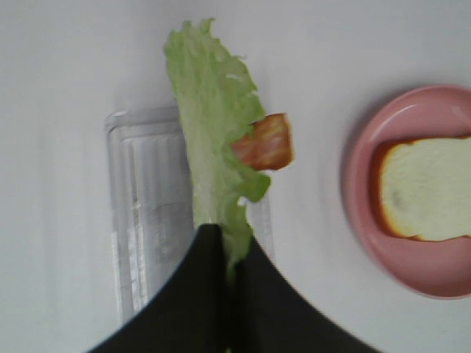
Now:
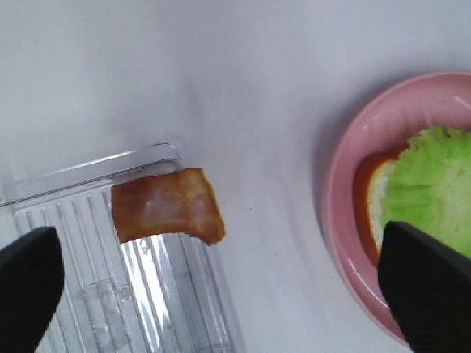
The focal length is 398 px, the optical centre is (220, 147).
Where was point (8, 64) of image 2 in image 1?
[130, 29]
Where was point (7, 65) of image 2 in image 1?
[129, 30]
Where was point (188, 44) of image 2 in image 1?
[263, 38]
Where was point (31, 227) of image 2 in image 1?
[128, 153]
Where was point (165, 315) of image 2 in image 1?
hidden
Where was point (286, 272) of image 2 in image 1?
[313, 220]
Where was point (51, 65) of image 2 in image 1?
[161, 36]
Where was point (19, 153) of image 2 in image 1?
[128, 96]
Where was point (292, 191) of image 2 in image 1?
[325, 160]
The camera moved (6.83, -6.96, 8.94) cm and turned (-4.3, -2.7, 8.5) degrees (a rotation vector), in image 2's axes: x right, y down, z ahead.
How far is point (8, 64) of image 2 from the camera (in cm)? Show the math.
Same point in image 1: (130, 29)
Lens distortion: small
With the camera's turn undone = (130, 29) rotated by (4.3, 2.7, -8.5) degrees = (129, 11)
Shift in x = 129 − 8 = 121 px
Pixels from centre = 129 − 220 = -91 px
Depth = (focal length × move right − pixels from centre × move ahead) ÷ shift = (398 × 6.83 − (-91) × 8.94) ÷ 121 = (2718.34 − (-813.54)) ÷ 121 = 3531.88 ÷ 121 = 29.2 cm
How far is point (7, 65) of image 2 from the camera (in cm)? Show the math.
Same point in image 1: (129, 30)
Lens distortion: small
With the camera's turn undone = (129, 30) rotated by (4.3, 2.7, -8.5) degrees = (128, 12)
Shift in x = 128 − 7 = 121 px
Pixels from centre = 128 − 220 = -92 px
Depth = (focal length × move right − pixels from centre × move ahead) ÷ shift = (398 × 6.83 − (-92) × 8.94) ÷ 121 = (2718.34 − (-822.48)) ÷ 121 = 3540.82 ÷ 121 = 29.3 cm
